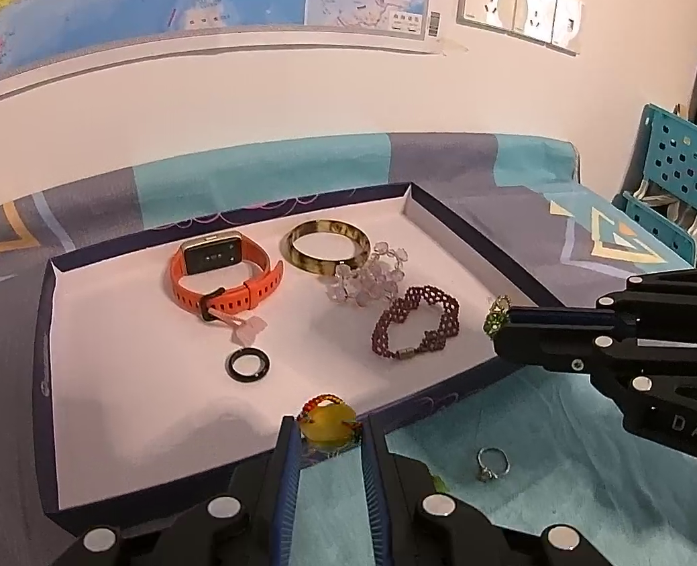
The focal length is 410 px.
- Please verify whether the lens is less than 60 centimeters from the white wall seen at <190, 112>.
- yes
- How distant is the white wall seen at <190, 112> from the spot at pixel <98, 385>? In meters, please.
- 0.241 meters
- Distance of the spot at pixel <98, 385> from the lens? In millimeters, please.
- 189 millimeters
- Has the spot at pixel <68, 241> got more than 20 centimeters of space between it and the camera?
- yes
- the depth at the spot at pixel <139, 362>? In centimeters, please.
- 20.5 centimeters
